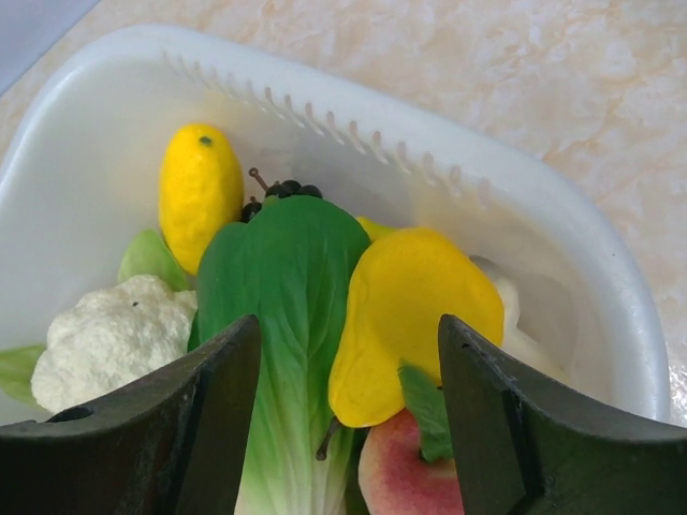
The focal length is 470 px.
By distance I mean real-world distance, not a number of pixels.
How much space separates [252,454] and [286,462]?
0.052ft

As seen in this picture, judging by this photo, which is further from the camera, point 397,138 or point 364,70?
point 364,70

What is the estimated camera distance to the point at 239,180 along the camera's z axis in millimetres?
311

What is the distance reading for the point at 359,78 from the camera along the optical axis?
14.42 inches

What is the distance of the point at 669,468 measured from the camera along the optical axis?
0.144 feet

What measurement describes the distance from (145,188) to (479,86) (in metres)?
0.247

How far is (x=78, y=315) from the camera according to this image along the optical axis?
0.998ft

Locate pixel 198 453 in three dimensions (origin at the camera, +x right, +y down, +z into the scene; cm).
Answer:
(-2.7, 3.7, 8.8)

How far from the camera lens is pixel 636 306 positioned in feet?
0.433

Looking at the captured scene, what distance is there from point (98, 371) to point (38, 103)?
16.0 cm

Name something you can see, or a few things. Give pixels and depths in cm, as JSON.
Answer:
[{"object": "cauliflower", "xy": [112, 338], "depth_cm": 28.7}, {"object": "green leafy stalk", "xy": [283, 279], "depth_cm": 21.8}, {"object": "peach", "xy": [406, 472], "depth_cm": 18.4}, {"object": "yellow mango", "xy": [415, 315], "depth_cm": 17.8}]

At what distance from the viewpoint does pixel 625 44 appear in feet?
0.961

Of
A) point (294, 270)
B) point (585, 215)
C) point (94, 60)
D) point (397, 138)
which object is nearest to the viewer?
point (585, 215)

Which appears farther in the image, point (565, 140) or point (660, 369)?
point (565, 140)

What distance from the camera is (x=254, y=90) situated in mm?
210

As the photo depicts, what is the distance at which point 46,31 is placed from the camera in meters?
0.537

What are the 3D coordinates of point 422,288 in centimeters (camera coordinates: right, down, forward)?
(3.1, 1.2, 17.9)

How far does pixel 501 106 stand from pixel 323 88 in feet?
0.573
